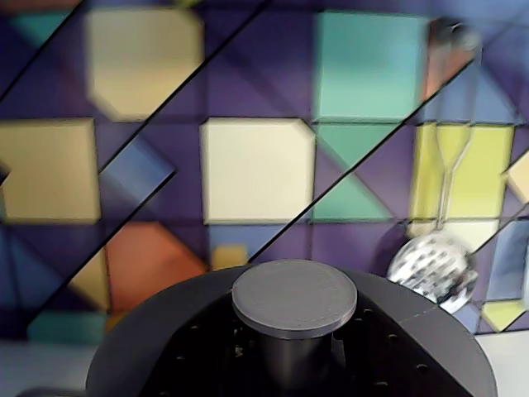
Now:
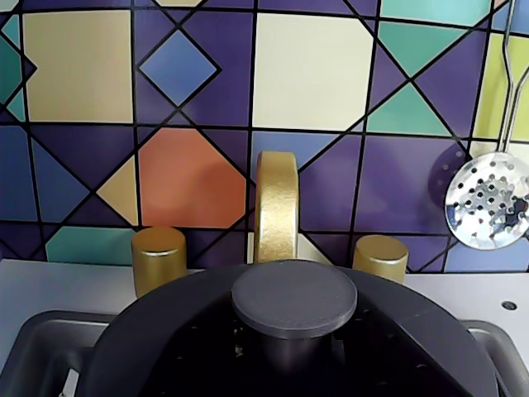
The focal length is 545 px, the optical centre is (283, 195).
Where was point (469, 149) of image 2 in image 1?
[410, 229]
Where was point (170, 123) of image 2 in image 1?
[135, 218]
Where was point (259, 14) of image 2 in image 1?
[210, 119]
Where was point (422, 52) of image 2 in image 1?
[360, 145]
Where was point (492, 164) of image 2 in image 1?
[432, 241]
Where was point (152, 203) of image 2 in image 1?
[121, 290]
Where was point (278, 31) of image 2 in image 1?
[229, 134]
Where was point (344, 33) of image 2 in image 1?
[287, 133]
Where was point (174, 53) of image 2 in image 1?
[135, 156]
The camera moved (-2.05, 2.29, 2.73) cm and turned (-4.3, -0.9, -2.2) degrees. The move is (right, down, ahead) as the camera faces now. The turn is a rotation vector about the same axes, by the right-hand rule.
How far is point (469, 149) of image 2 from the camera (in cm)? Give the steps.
In image 1: (410, 229)
Lens distortion: small
Corrected for the turn = (410, 229) rotated by (4.3, 0.9, 2.2) degrees = (418, 193)
Shift in x = 418 − 469 = -51 px
Pixels from centre = 418 − 283 = 135 px
Depth = (focal length × move right − pixels from centre × move ahead) ÷ shift = (545 × (-2.05) − 135 × 2.73) ÷ (-51) = (-1117.25 − 368.55) ÷ (-51) = -1485.8 ÷ (-51) = 29.1 cm
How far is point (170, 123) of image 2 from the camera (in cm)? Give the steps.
In image 1: (135, 218)
Lens distortion: small
Corrected for the turn = (135, 218) rotated by (4.3, 0.9, 2.2) degrees = (144, 172)
Shift in y = 172 − 123 = 49 px
Pixels from centre = 172 − 195 = -23 px
Depth = (focal length × move down − pixels from centre × move ahead) ÷ shift = (545 × 2.29 − (-23) × 2.73) ÷ 49 = (1248.05 − (-62.79)) ÷ 49 = 1310.84 ÷ 49 = 26.8 cm
